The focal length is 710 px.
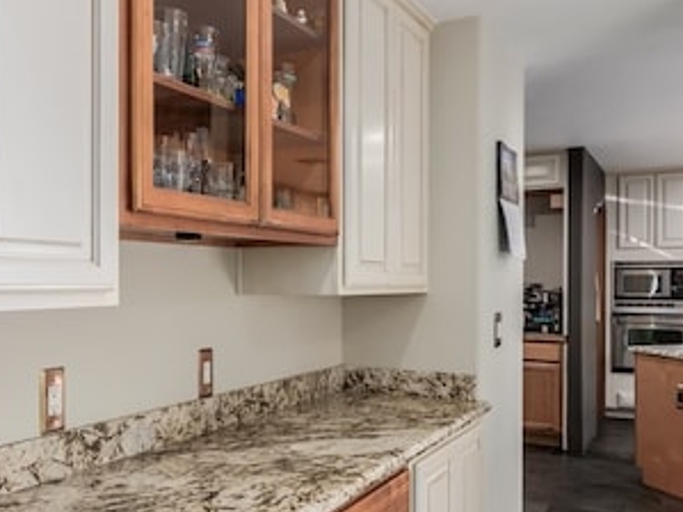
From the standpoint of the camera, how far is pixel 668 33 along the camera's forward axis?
10.0 ft

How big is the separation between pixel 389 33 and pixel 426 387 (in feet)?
4.32

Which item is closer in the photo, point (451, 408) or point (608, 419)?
point (451, 408)

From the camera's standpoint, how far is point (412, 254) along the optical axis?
265 centimetres

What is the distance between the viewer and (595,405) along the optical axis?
6.13 m

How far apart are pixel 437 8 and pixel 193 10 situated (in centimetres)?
137

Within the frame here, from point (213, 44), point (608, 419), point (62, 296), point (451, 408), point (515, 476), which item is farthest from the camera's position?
point (608, 419)

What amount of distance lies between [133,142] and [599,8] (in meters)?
2.08

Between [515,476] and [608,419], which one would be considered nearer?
[515,476]

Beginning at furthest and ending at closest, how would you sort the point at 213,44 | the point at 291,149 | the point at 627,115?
the point at 627,115 → the point at 291,149 → the point at 213,44

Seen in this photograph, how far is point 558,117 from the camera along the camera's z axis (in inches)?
181

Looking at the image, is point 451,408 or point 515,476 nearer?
point 451,408

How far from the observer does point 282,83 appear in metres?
1.95

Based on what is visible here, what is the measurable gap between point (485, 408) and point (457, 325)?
12.8 inches

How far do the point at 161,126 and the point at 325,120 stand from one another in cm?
71

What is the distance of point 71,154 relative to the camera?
1.21 m

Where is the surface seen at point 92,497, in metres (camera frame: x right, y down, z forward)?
(-0.51, 0.49, 1.40)

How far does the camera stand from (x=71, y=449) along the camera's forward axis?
61.4 inches

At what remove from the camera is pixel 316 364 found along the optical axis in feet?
8.90

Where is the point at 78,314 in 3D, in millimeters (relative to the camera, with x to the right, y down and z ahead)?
(-614, 136, 1621)

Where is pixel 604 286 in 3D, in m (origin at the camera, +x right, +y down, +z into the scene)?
(2.46, 0.30, 6.87)

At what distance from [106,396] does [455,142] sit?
1.70 meters

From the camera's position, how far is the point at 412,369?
2.81 metres
